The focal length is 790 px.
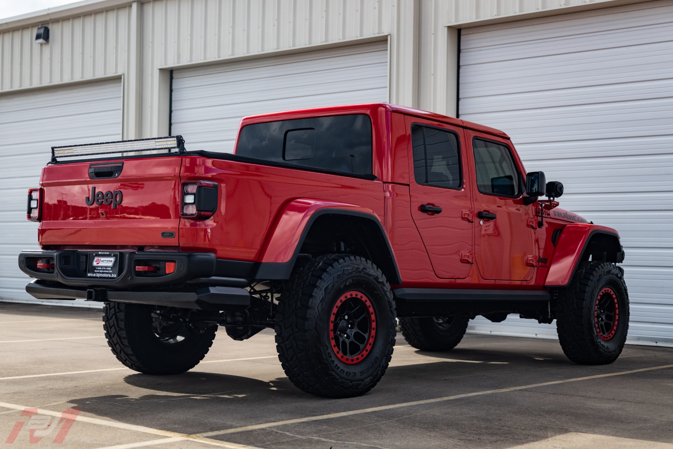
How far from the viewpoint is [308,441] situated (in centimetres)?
409

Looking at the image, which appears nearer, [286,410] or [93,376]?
[286,410]

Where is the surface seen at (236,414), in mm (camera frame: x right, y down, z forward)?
(-613, 1165, 4828)

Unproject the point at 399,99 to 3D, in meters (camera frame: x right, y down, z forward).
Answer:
(0.97, -1.93, 12.12)

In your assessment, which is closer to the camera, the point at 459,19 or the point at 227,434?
the point at 227,434

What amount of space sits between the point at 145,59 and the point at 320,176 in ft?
36.3

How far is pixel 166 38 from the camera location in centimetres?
1523

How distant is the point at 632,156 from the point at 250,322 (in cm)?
705

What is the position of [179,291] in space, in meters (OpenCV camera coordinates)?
(-0.98, 0.42, 4.91)

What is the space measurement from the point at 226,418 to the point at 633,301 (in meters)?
7.54

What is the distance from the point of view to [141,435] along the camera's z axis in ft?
13.8

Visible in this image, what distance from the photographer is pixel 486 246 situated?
6848 millimetres

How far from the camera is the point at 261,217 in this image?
5078 millimetres

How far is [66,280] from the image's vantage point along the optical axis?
5238mm

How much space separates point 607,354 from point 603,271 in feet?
2.69

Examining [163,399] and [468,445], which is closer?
[468,445]

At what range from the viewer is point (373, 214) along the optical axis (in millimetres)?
5578

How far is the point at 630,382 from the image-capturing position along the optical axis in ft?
21.8

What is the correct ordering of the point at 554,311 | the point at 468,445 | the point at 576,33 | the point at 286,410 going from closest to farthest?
the point at 468,445
the point at 286,410
the point at 554,311
the point at 576,33

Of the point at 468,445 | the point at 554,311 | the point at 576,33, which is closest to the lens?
the point at 468,445

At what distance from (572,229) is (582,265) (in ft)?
1.28

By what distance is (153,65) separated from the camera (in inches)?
604

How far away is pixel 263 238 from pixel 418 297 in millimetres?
1595
